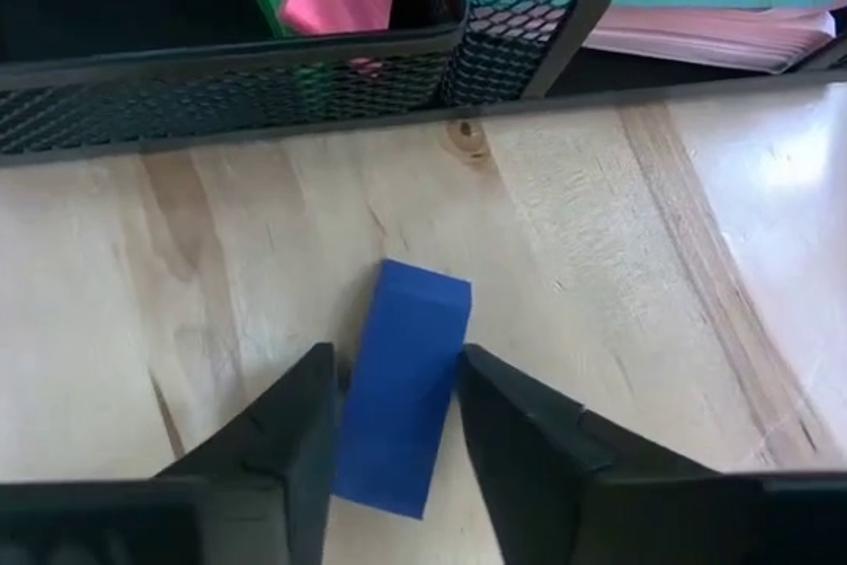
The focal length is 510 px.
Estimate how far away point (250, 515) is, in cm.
4.4
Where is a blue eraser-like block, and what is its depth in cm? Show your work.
Pixel: (419, 308)
Edge pixels: (373, 506), (427, 271)
Apparent size = √((427 − 373)² + (506 − 271)²) = 241 px
Real size ≈ 4.7 cm
Distance = focal length × real size / apparent size = 510 × 4.7 / 241 = 9.9 cm
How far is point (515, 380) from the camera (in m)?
0.088
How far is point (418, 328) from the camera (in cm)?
10.1
